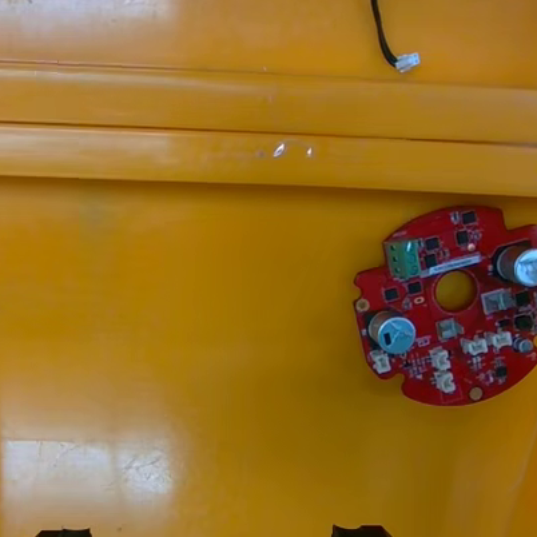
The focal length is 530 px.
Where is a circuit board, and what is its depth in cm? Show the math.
Position in the image: (488, 346)
Opposite edges: (451, 209), (451, 405)
Apparent size = 405 - 209 = 196 px
Actual size ≈ 9.0 cm
Depth = focal length * actual size / apparent size = 530 * 9.0 / 196 = 24.3 cm
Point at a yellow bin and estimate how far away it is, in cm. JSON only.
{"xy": [144, 198], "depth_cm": 22.4}
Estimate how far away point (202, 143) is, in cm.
15.6
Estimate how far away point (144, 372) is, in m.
0.251
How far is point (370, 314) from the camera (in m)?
0.236
